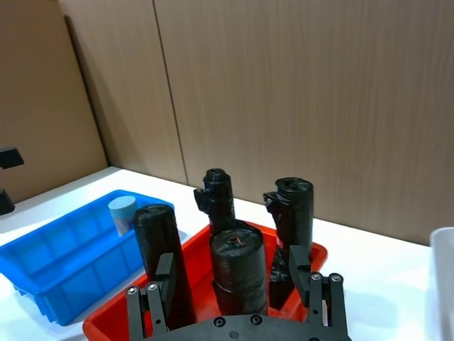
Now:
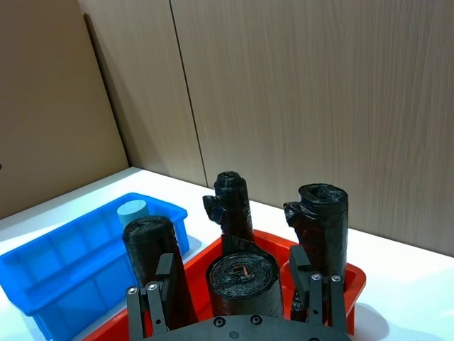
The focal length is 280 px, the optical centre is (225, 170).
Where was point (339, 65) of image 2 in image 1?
[306, 79]
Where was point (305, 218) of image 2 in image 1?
[280, 204]
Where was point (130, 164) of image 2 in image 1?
[109, 164]
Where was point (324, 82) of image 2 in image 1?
[294, 93]
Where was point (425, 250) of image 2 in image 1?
[374, 233]
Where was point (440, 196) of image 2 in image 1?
[385, 188]
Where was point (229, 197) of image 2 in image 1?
[216, 189]
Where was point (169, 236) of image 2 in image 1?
[171, 220]
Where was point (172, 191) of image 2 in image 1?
[153, 188]
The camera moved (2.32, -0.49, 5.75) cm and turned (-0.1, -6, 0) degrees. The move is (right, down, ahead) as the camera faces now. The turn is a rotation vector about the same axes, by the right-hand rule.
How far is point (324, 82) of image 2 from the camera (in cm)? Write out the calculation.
Same point in image 1: (294, 93)
Lens distortion: small
With the camera's turn undone = (294, 93) rotated by (0.1, 6, 0) degrees = (326, 90)
Disparity in y = 90 - 82 = 8 px, too small to triangulate
Estimated depth ≈ 40.9 cm
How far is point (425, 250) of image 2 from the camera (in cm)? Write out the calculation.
Same point in image 1: (374, 233)
Lens distortion: small
With the camera's turn undone = (374, 233) rotated by (0.1, 6, 0) degrees = (414, 237)
Disparity in y = 237 - 250 = -13 px
Pixels from centre = 237 - 170 = 67 px
Depth = (focal length · move down - pixels from centre · move ahead) / disparity = (280 · (-0.49) - 67 · 5.75) / (-13) = (-137.2 - 385.25) / (-13) = -522.45 / (-13) = 40.2 cm
